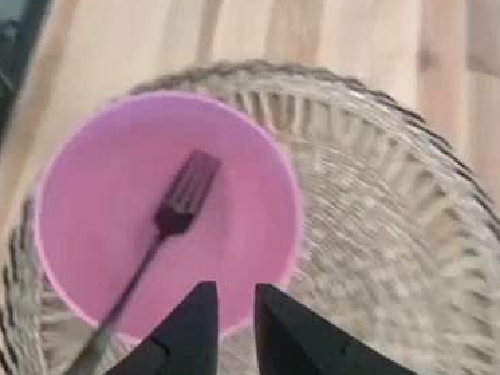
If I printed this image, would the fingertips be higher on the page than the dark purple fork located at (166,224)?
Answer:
Nope
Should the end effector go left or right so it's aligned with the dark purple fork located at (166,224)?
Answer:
Left
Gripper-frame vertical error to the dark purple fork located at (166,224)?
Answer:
Down: 1.7 inches
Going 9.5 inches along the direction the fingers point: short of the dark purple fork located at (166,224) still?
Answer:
Nope
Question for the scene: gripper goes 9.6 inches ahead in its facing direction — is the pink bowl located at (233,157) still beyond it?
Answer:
Nope
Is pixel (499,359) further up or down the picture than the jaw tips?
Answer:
Down
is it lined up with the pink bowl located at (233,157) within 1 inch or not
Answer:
Yep
